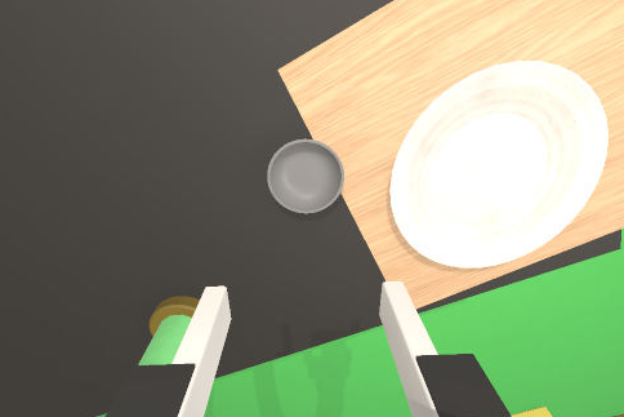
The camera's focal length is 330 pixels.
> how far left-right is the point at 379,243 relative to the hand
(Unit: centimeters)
9.5 cm to the right
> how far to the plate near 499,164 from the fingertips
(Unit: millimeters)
310 mm
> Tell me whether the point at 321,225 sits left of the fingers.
no
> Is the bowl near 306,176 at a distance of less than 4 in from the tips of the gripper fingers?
no
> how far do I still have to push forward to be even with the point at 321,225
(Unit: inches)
9.1 in
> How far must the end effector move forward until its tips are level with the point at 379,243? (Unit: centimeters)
23.0 cm
